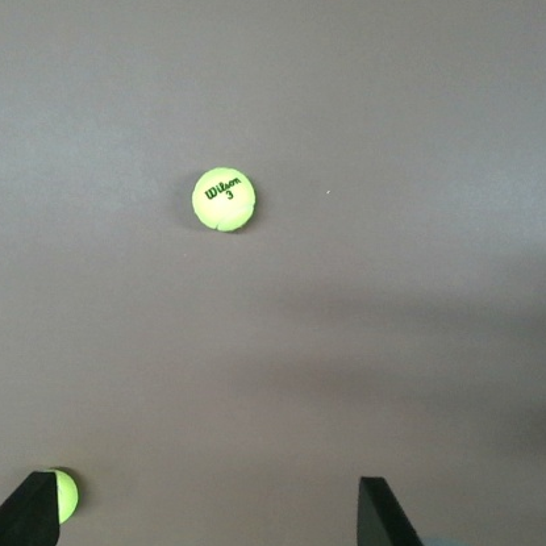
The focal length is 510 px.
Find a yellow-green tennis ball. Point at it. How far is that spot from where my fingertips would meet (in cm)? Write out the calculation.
Where the fingertips would meet: at (208, 504), depth ≈ 16.4 cm
Yellow-green tennis ball: at (225, 200), depth ≈ 54.1 cm
Ahead = object depth - fingertip depth = 54.1 - 16.4 = 37.7 cm
Right of the fingertips ≈ -0.6 cm
Down from the fingertips ≈ -18.0 cm
Distance = √(ahead² + right² + down²) = √(37.7² + (-0.6)² + (-18.0)²) = 41.8 cm
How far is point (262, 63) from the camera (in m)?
0.576
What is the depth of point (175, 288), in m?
0.619
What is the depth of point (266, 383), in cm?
64.0
